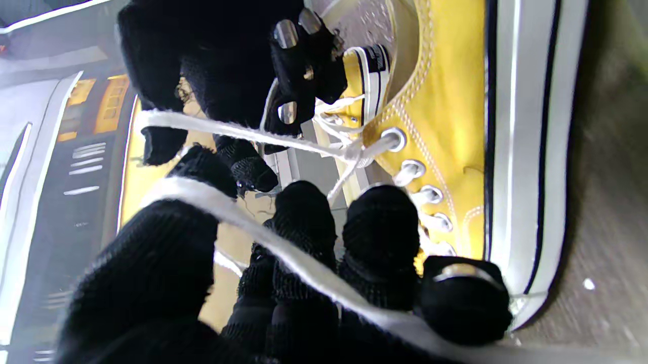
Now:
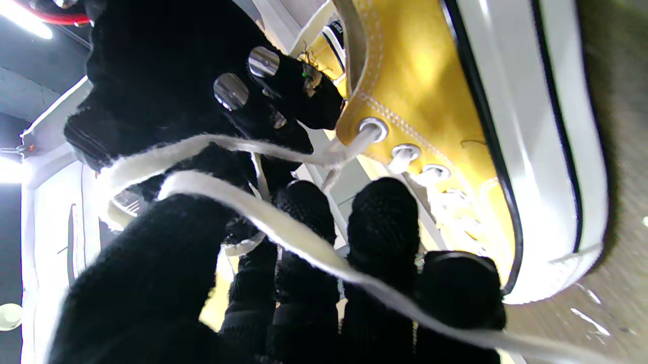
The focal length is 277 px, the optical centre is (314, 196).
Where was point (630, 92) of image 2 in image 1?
[605, 167]
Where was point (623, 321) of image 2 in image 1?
out of view
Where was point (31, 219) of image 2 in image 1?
out of view
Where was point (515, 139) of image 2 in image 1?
[508, 176]
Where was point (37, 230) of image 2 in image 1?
out of view
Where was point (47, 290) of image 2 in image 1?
out of view
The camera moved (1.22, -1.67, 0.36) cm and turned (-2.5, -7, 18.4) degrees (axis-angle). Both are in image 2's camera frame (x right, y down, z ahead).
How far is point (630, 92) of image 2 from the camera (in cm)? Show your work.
Match in image 1: (605, 167)
Lens distortion: too large to triangulate
Estimated depth ≈ 7.3 cm
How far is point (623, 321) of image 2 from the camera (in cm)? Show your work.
Match in image 1: out of view, so can't triangulate
Estimated depth ≈ 12.6 cm
